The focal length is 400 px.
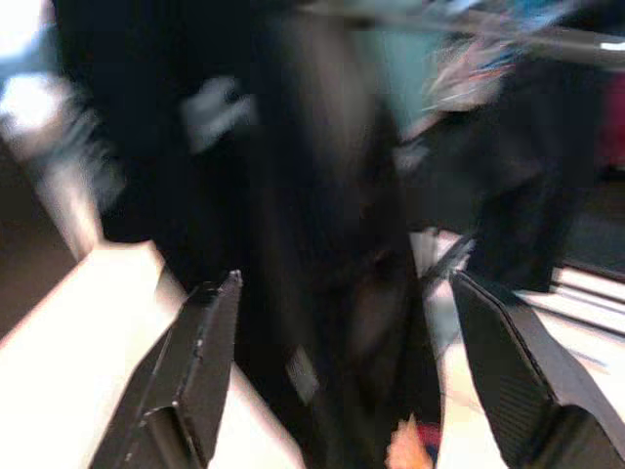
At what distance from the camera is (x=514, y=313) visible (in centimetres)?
8.5

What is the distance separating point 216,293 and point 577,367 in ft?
0.250

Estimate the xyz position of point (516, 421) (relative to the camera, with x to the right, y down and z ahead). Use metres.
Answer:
(0.040, 0.037, 0.076)

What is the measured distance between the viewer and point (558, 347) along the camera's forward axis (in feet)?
0.253

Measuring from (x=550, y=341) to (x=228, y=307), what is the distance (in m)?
0.072

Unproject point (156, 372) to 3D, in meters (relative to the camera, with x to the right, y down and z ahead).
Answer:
(-0.029, 0.026, 0.072)

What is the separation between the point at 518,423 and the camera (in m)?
0.075

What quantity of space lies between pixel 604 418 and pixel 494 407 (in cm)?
2.4

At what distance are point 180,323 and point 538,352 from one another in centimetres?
7.3

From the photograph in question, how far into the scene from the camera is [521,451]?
2.88 inches

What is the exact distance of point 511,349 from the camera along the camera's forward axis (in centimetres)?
7.9

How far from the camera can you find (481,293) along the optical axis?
0.096 metres

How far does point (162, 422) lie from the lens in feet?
0.213

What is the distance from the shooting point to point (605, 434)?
6.1 cm

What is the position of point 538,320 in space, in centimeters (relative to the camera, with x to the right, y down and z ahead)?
(4.8, 1.9, 8.3)

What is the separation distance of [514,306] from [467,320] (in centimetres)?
1.8

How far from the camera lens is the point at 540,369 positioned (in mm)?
72
